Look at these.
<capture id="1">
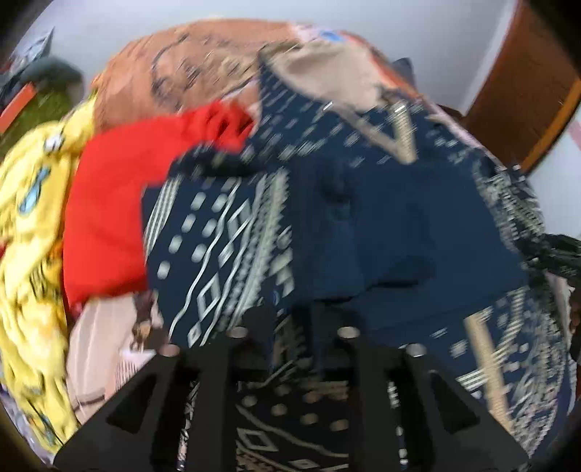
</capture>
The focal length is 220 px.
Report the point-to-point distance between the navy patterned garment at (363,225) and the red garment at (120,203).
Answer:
9.2 in
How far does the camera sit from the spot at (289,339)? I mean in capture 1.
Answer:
4.7 in
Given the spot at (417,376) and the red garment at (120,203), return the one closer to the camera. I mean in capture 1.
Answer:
the spot at (417,376)
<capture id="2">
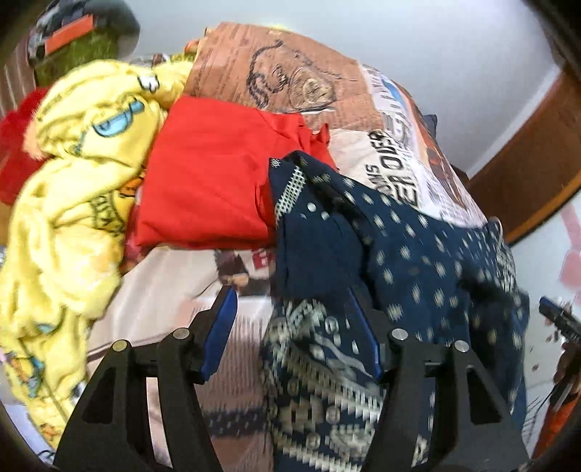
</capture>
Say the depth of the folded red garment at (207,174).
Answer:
9.1 in
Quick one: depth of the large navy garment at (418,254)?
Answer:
7.6 in
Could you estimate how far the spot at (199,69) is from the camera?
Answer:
11.0 in
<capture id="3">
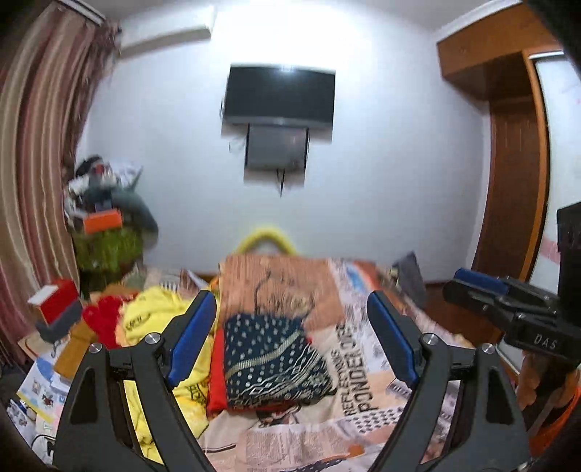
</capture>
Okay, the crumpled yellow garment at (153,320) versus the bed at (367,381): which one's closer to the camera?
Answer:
the bed
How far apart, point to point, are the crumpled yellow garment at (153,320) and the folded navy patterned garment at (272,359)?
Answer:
12.4 in
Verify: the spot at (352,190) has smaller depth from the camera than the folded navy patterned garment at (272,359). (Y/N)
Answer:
N
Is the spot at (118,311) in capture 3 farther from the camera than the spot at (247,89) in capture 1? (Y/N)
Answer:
Y
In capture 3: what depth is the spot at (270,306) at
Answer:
26.6 in
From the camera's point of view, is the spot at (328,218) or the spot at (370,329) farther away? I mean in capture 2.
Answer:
the spot at (328,218)
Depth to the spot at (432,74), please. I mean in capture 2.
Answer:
38.1 in
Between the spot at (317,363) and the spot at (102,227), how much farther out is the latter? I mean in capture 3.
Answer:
22.5 in
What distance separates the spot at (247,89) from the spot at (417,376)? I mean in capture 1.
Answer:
15.6 in
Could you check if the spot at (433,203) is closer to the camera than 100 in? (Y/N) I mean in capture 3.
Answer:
Y
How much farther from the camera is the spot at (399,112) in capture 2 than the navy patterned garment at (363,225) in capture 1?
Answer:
10.6 in
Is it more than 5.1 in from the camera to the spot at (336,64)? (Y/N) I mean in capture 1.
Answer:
Y
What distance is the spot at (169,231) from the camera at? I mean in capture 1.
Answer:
5.7 in
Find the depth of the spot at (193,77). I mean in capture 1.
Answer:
11.4 in
